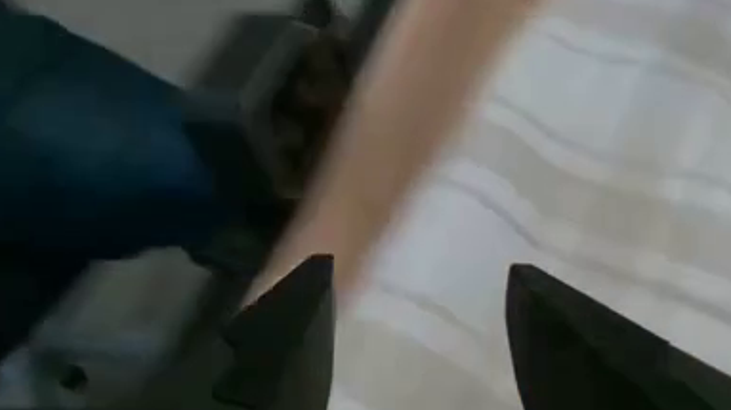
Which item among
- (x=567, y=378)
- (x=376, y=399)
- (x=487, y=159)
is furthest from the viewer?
(x=487, y=159)

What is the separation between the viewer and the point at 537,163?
0.201 meters

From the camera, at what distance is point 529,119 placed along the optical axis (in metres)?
0.213

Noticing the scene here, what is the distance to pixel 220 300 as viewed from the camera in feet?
0.616

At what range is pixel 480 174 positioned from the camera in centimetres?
20.0

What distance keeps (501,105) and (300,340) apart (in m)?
0.156

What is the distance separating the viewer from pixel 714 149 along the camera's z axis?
0.192 meters

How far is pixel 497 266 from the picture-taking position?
18.1 cm

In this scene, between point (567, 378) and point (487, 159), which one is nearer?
point (567, 378)

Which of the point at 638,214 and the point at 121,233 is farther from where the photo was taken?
the point at 121,233

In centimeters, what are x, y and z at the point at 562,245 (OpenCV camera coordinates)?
(5.8, 1.2, 18.2)

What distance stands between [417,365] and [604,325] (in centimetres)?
9.1

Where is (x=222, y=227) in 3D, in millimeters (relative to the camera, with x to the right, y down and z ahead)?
(-46, 7, 201)

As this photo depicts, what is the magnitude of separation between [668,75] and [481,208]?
8.7 cm

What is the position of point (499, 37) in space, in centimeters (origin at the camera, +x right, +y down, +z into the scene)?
(5.3, -6.7, 24.4)

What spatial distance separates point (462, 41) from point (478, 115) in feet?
0.169

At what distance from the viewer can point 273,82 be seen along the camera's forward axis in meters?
0.173

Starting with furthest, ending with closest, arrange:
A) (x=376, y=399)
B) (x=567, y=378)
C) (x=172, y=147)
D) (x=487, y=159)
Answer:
(x=172, y=147)
(x=487, y=159)
(x=376, y=399)
(x=567, y=378)

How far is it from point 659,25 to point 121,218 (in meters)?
0.482

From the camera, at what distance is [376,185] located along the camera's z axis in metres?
0.206

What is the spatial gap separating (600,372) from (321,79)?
14.7 centimetres

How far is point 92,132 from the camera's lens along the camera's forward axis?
21.71 inches
